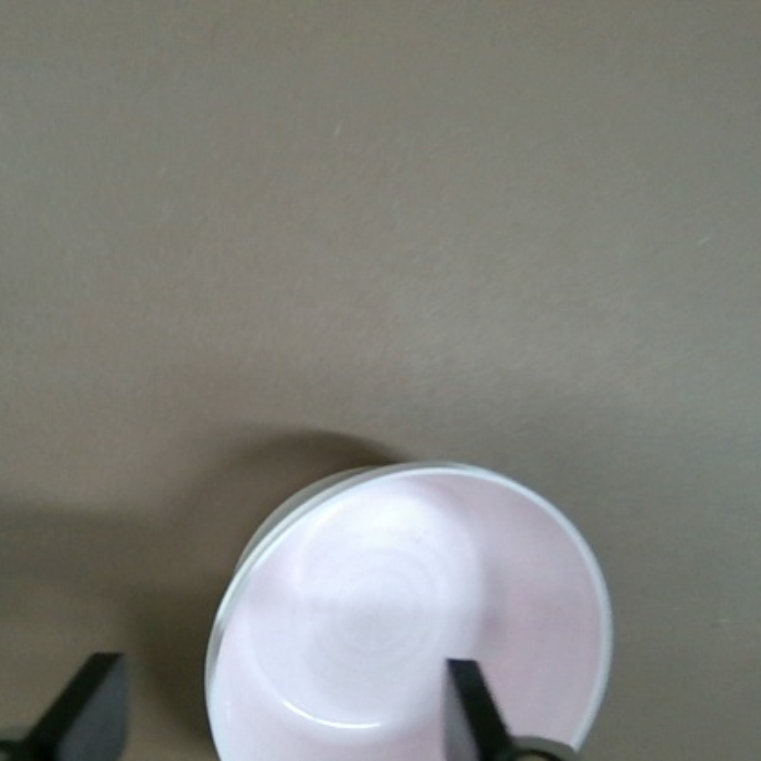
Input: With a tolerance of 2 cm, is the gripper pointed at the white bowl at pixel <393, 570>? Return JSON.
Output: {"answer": false}
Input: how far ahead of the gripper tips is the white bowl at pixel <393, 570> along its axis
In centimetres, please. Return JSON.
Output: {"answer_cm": 5.7}
